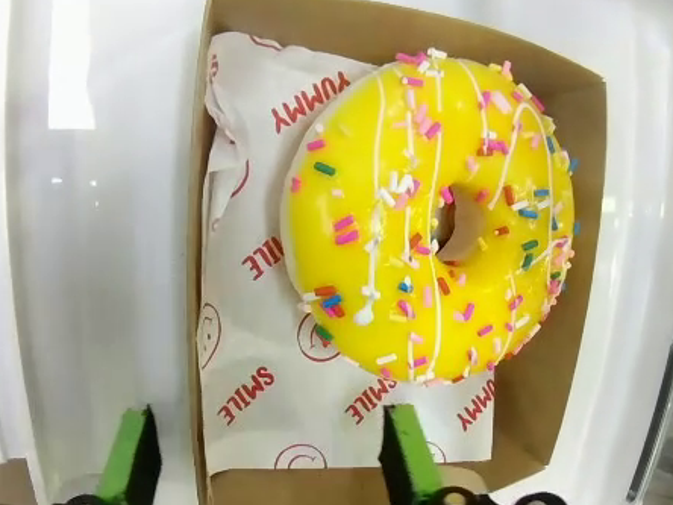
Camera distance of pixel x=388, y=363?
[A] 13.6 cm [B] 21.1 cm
[A]
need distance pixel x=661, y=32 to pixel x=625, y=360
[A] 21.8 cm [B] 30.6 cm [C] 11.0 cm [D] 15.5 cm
[D]
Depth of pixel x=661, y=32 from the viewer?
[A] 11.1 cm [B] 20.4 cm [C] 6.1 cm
[B]
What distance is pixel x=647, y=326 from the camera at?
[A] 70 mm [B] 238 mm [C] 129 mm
[B]
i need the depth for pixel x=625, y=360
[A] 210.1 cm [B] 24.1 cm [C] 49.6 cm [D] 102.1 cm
[B]
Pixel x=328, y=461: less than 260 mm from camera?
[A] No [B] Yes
[B]
